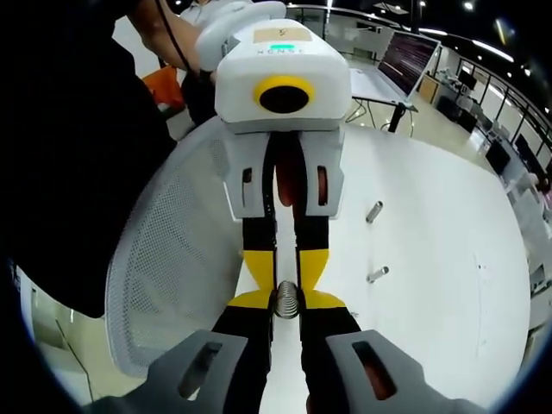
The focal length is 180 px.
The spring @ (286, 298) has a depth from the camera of 113 mm.
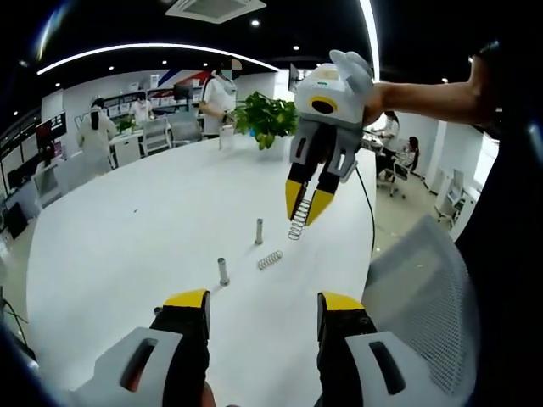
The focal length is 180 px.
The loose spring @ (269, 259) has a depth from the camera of 327 mm.
